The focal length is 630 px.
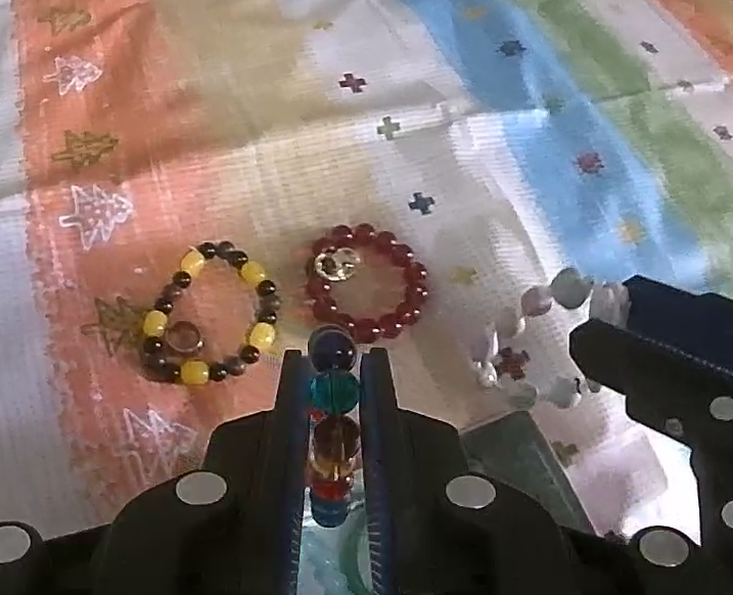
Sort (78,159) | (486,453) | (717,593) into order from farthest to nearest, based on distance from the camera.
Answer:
(78,159) > (486,453) > (717,593)

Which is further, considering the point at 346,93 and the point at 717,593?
the point at 346,93

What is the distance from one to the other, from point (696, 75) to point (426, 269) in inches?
15.53

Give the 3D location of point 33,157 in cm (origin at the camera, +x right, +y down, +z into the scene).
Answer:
(-21.0, -8.3, 34.8)

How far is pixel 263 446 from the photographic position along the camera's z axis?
0.093 meters

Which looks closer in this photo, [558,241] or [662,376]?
[662,376]

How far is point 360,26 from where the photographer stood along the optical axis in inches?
17.99

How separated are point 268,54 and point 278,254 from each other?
165mm

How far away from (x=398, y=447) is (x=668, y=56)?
23.26 inches

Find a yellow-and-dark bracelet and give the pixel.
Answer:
(213, 314)

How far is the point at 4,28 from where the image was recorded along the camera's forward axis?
15.33 inches

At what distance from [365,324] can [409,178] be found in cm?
10.7

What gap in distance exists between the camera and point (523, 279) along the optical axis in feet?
1.192

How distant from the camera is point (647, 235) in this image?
41.1cm

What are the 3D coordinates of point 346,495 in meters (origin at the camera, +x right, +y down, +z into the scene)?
(-0.004, 0.039, 0.119)

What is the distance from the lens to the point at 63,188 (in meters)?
0.328

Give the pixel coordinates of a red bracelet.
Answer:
[369, 283]

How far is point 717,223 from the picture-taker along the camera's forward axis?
0.433 meters

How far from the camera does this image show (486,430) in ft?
0.870
